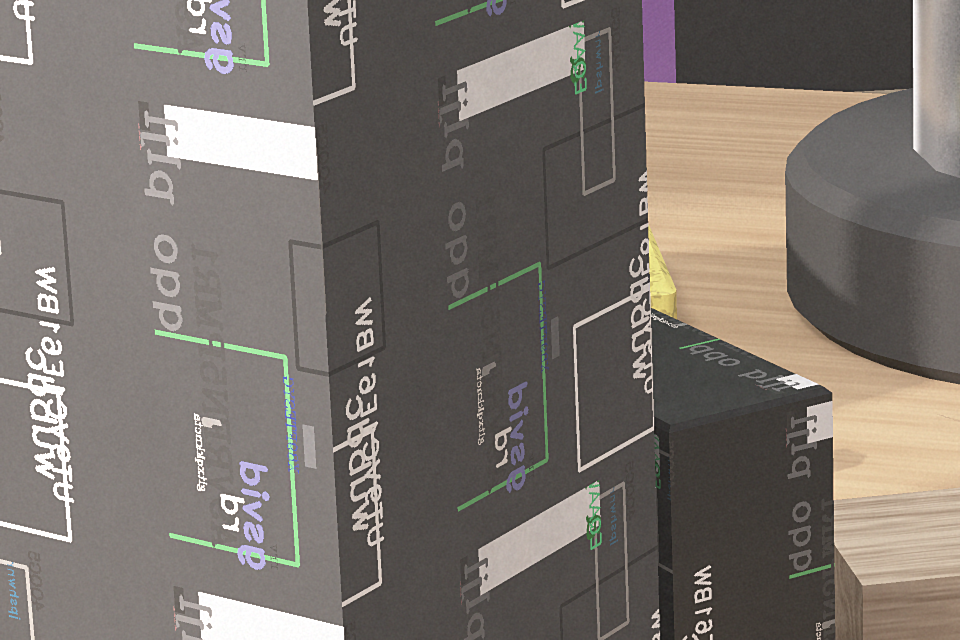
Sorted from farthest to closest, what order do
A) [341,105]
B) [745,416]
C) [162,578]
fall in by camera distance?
[745,416]
[162,578]
[341,105]

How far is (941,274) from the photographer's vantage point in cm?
74.8

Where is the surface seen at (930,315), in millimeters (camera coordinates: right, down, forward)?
(92, -1, 752)

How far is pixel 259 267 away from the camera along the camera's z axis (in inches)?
16.72

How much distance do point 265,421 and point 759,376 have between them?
0.327 ft

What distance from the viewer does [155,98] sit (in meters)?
0.427

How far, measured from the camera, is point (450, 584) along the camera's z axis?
451mm

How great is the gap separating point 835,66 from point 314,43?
3.691 meters

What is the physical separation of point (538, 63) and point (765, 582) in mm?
93

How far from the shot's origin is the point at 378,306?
429mm

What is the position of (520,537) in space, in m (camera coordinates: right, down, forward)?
(0.005, 0.027, 0.462)

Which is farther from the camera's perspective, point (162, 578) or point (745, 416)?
point (745, 416)

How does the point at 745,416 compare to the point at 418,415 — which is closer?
the point at 418,415

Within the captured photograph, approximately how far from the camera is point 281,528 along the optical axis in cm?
43.4

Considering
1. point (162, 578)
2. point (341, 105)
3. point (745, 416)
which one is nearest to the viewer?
point (341, 105)

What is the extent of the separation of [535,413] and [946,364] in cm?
30.6

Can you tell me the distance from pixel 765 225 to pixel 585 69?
16.28 inches

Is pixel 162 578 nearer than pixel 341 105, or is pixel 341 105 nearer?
pixel 341 105

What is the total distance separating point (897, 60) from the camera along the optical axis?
4072mm

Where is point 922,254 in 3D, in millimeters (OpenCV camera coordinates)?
(90, -13, 749)

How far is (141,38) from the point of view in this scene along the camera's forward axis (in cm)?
42.5

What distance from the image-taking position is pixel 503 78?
44.4 cm

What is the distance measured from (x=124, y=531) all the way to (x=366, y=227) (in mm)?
53
